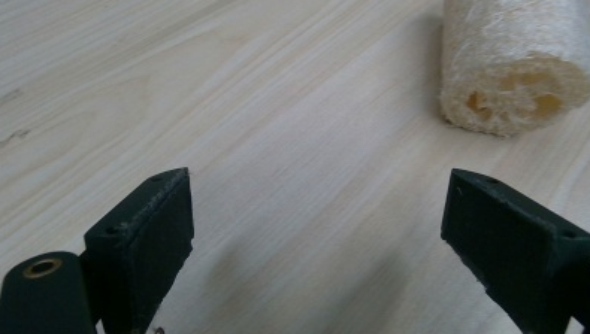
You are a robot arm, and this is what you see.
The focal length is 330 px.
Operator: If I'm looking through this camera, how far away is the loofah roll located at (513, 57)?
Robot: 10.5 cm
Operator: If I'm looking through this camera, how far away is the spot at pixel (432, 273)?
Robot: 11.5 cm
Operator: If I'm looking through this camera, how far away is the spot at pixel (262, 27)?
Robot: 17.7 cm
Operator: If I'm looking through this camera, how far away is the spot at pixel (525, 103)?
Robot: 12.0 cm
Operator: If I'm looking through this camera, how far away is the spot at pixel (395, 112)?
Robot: 14.9 cm
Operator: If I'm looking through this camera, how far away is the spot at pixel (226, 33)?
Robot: 17.5 cm
